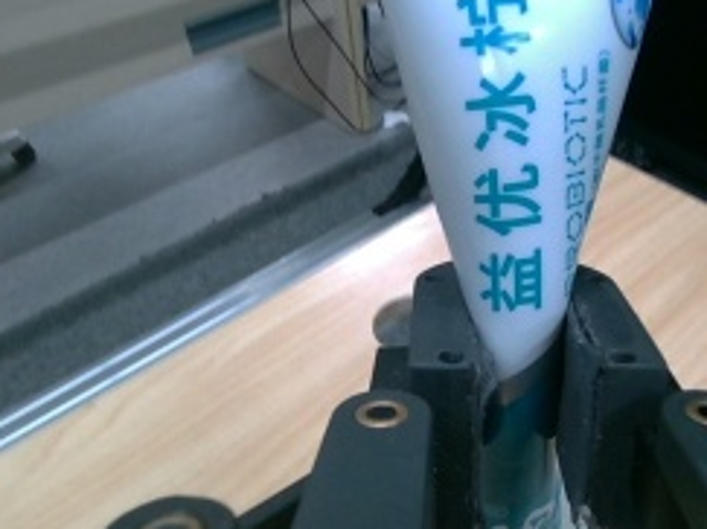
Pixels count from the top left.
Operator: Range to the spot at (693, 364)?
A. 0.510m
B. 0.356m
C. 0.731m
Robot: B
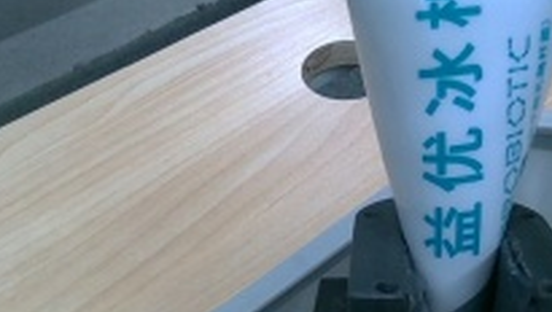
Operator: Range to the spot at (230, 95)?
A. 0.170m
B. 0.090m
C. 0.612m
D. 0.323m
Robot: D
